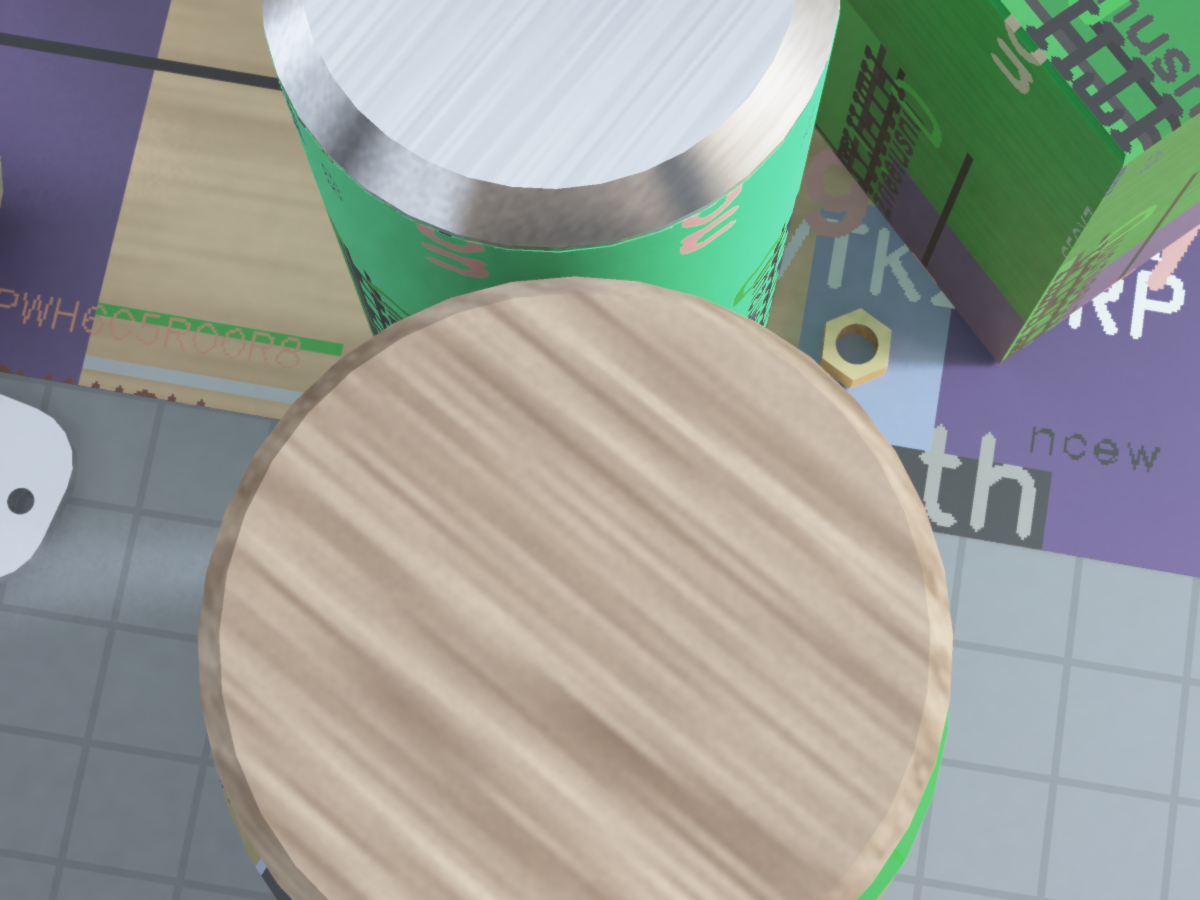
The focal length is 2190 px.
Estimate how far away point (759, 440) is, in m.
0.169
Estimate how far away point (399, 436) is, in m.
0.170
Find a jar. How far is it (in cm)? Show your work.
Location: (576, 615)
Opposite edges: (204, 588), (946, 588)
Size in pixels = 946 - 204 = 742 px
True size: about 5.7 cm
Depth = focal length * true size / size in pixels = 2190 * 5.7 / 742 = 16.8 cm
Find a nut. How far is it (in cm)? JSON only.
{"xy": [864, 329], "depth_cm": 32.3}
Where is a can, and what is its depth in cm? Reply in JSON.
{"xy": [555, 140], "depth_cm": 19.1}
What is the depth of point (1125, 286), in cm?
32.8
